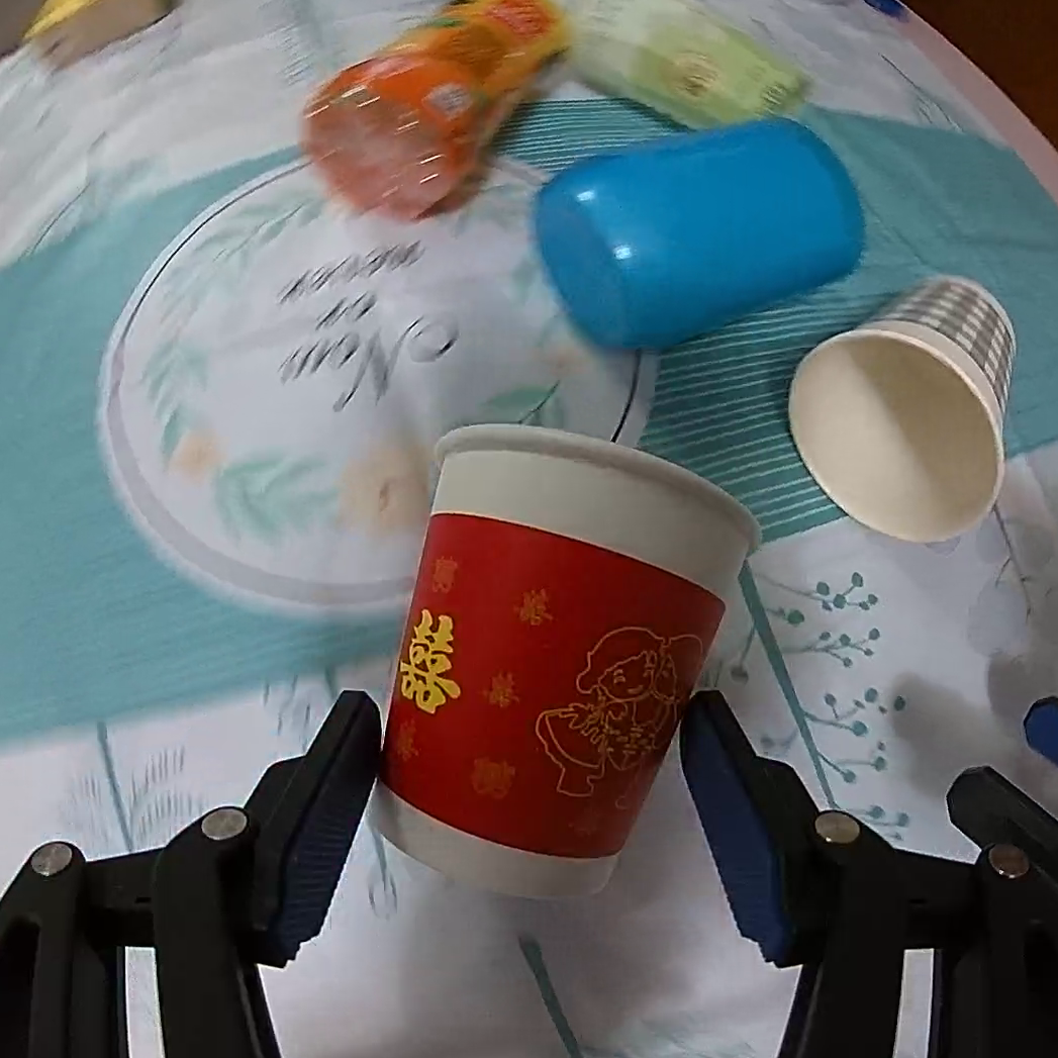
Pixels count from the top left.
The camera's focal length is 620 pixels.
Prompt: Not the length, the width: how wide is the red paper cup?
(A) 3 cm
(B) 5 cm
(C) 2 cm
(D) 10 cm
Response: (B)

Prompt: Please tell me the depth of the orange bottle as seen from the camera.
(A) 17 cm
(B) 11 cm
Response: (A)

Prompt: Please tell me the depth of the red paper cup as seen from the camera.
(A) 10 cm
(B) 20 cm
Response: (A)

